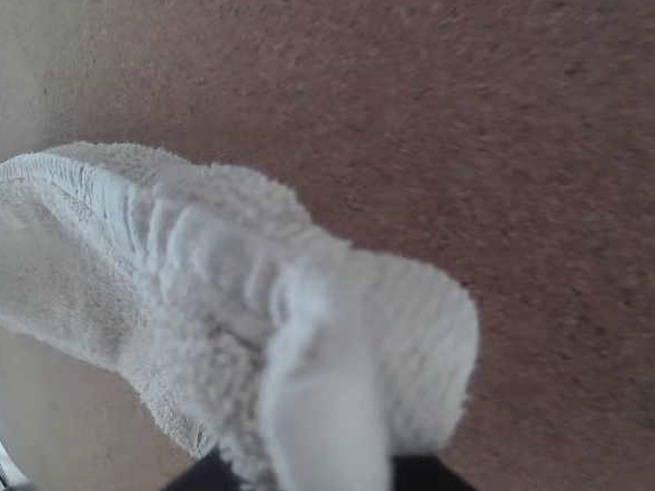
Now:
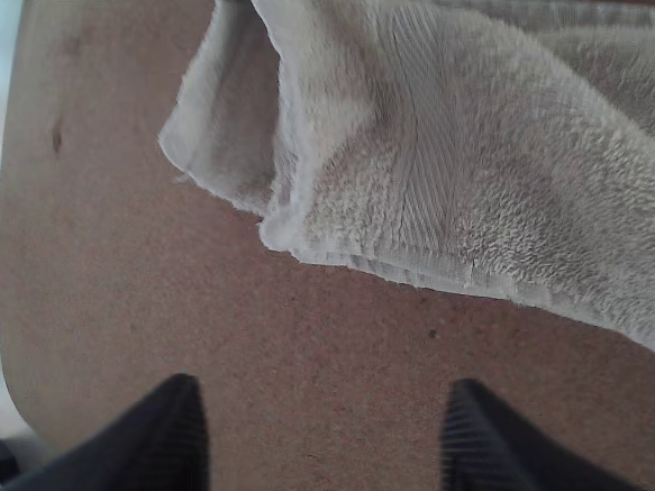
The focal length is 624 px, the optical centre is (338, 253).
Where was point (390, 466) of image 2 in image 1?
hidden
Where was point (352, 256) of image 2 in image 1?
moved
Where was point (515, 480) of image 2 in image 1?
on the gripper
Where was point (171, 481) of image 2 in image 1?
on the gripper
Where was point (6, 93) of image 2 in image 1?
out of view
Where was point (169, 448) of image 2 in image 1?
on the gripper
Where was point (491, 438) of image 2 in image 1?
on the gripper
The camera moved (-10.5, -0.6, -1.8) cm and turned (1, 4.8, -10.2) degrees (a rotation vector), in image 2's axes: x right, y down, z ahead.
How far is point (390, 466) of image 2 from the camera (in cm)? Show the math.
In image 1: hidden, so can't triangulate
Depth ≈ 23.3 cm
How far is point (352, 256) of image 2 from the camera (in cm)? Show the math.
In image 1: it moved, so can't triangulate
Depth ≈ 19.1 cm
